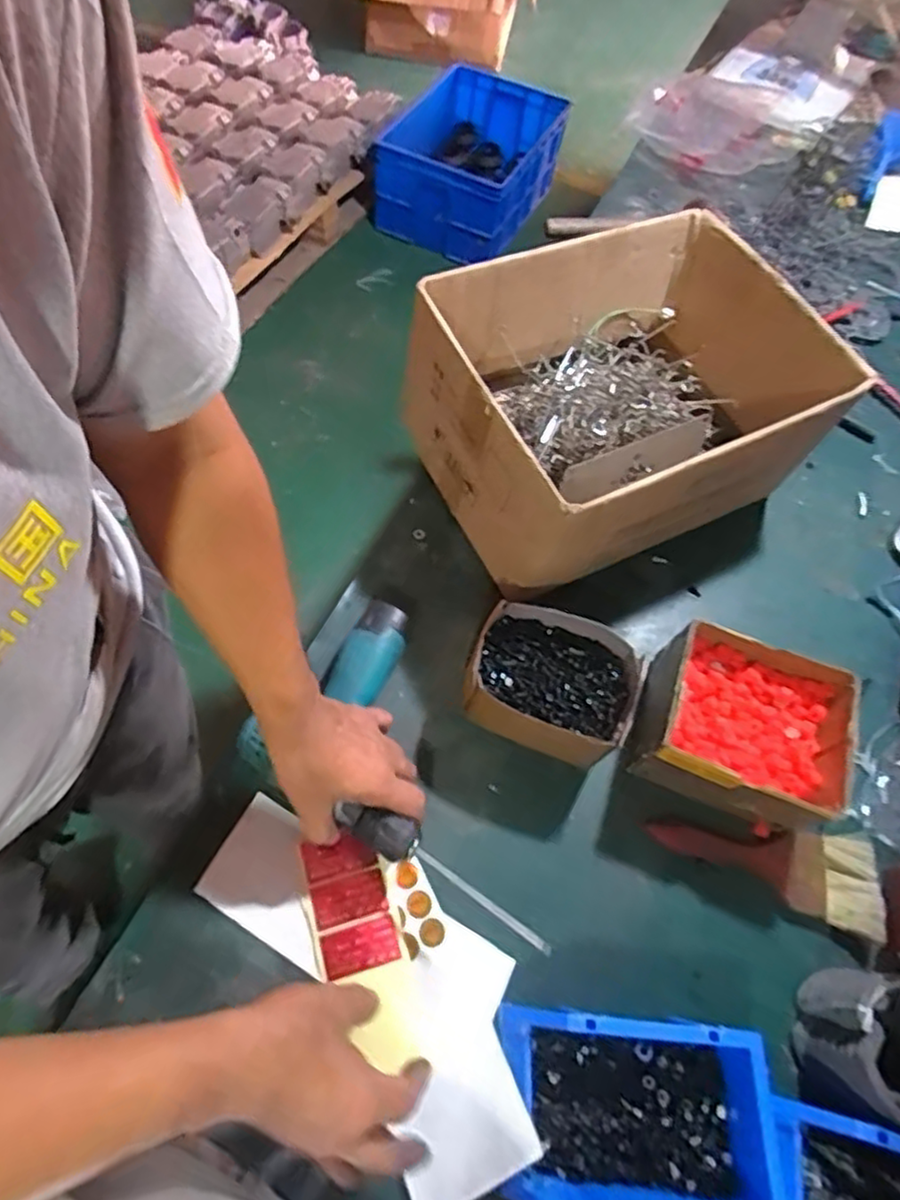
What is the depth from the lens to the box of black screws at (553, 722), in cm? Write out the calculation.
Opposite edges: (472, 648), (634, 712)
Actual size across the line of sight ≈ 16.7 cm
Size in pixels = √((634 − 472)² + (712 − 648)²) = 174 px
Focal length ≈ 670 px
Depth = focal length × actual size ÷ size in pixels = 670 × 16.7 ÷ 174 = 64.3 cm
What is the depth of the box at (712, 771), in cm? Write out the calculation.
Opposite edges: (642, 687), (853, 763)
Actual size across the line of sight ≈ 20.6 cm
Size in pixels = √((853 − 642)² + (763 − 687)²) = 224 px
Depth = focal length × actual size ÷ size in pixels = 670 × 20.6 ÷ 224 = 61.6 cm
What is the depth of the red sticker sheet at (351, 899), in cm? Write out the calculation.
Opposite edges: (342, 835), (372, 969)
Actual size across the line of sight ≈ 11.8 cm
Size in pixels = √((372 − 342)² + (969 − 835)²) = 137 px
Depth = focal length × actual size ÷ size in pixels = 670 × 11.8 ÷ 137 = 57.7 cm
